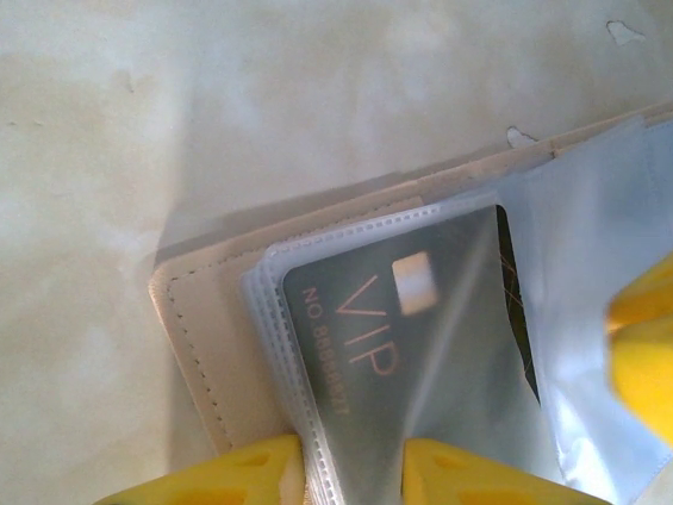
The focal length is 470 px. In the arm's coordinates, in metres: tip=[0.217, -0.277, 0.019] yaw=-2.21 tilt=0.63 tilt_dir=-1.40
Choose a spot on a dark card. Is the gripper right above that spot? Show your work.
Dark card: pixel (366, 356)
Going straight down, the gripper lands at: (351, 460)
Error right in the image ≈ 0.001 m
Error up in the image ≈ 0.022 m
Image right, in the arm's axes = (cos(yaw), sin(yaw)) = (cos(-2.21), sin(-2.21)) = (-0.597, -0.803)
Image up, in the arm's axes = (-sin(yaw), cos(yaw)) = (0.803, -0.597)
Move = error right × image right + error up × image up = 0.001 × (-0.597, -0.803) + 0.022 × (0.803, -0.597) = (0.017, -0.014) m
Target = tip + move = (0.217, -0.277) + (0.017, -0.014) = (0.234, -0.291) m
Length of the move = √(0.017² + (-0.014)²) = 0.022 m
Lined up (within 0.02 m)? 0.022 ≥ 0.02, so no
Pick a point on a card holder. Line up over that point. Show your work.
Card holder: pixel (195, 345)
Going straight down, the gripper lands at: (351, 460)
Error right in the image ≈ -0.029 m
Error up in the image ≈ 0.024 m
Image right, in the arm's axes = (cos(yaw), sin(yaw)) = (cos(-2.21), sin(-2.21)) = (-0.597, -0.803)
Image up, in the arm's axes = (-sin(yaw), cos(yaw)) = (0.803, -0.597)
Move = error right × image right + error up × image up = -0.029 × (-0.597, -0.803) + 0.024 × (0.803, -0.597) = (0.037, 0.009) m
Target = tip + move = (0.217, -0.277) + (0.037, 0.009) = (0.254, -0.268) m
Length of the move = √(0.037² + 0.009²) = 0.038 m
Already lined up (within 0.02 m)? 0.038 ≥ 0.02, so no
